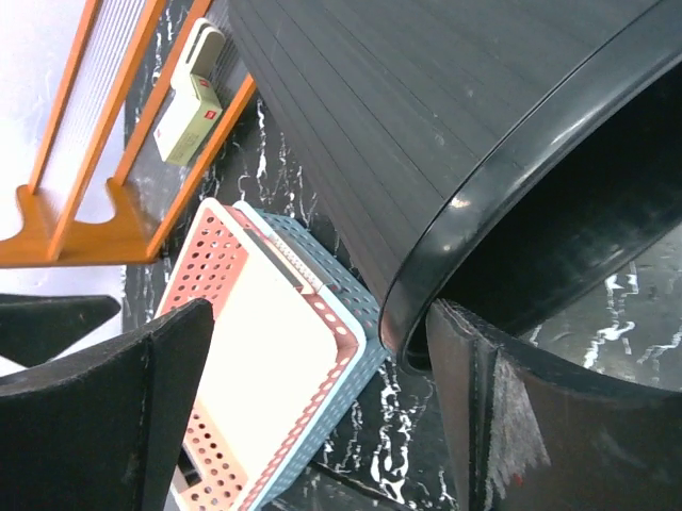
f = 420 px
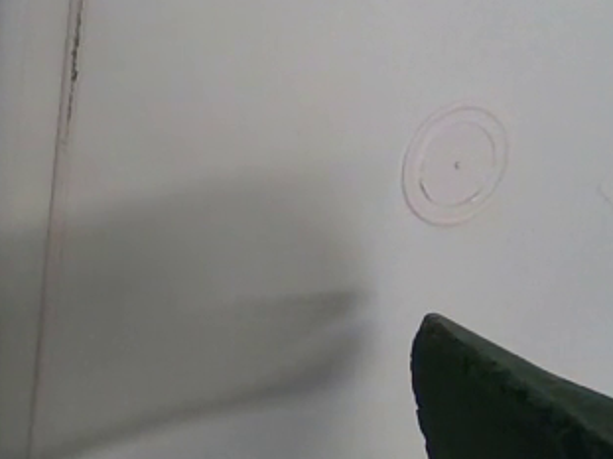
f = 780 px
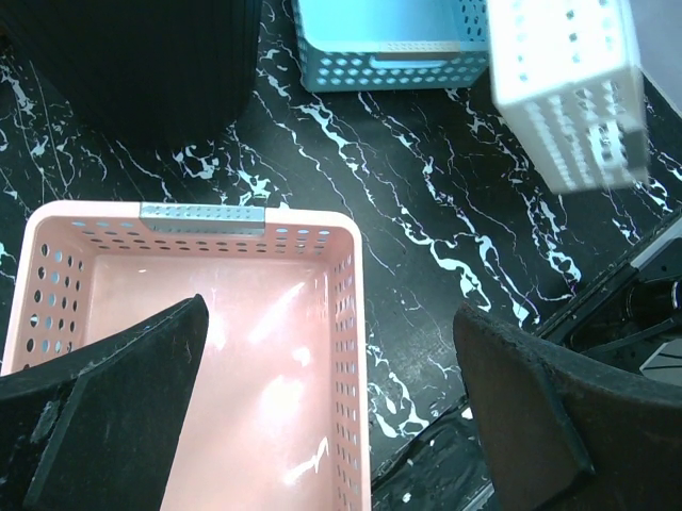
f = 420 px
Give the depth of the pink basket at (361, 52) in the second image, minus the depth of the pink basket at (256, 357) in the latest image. -196 millimeters
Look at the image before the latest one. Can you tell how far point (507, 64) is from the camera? 157 millimeters
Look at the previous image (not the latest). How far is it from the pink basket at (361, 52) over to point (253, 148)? 26 millimeters
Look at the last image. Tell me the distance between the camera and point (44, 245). 265 millimeters
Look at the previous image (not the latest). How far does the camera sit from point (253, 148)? 138 millimeters
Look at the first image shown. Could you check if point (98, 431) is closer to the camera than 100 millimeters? Yes
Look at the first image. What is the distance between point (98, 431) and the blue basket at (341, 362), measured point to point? 251 millimeters
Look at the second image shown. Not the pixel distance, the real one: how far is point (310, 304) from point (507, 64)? 60 millimeters
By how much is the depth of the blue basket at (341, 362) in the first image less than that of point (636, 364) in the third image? 106 millimeters
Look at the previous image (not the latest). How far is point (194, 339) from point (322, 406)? 37 millimeters
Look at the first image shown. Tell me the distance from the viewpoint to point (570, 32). 111 millimeters
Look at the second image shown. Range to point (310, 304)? 157 millimeters
